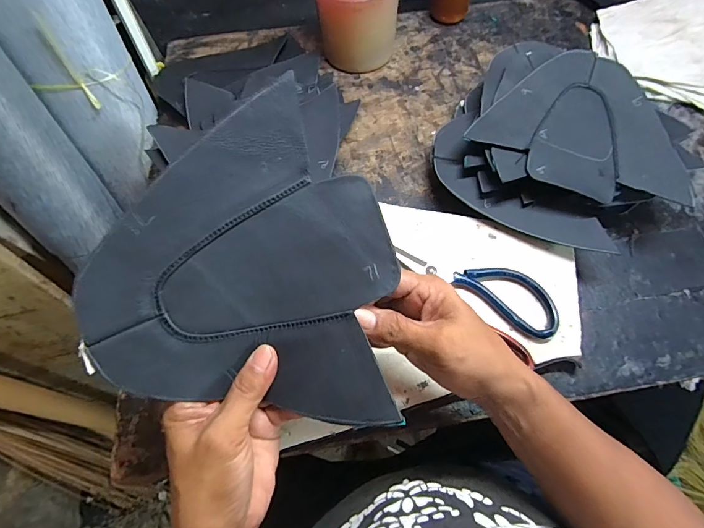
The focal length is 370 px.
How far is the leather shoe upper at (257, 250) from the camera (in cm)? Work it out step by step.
Edge pixels: (288, 72), (288, 411)
Real size ≈ 19.7 cm
Size in the image = 411 - 72 = 339 px
Depth = focal length × real size / size in the image = 370 × 19.7 / 339 = 21.5 cm
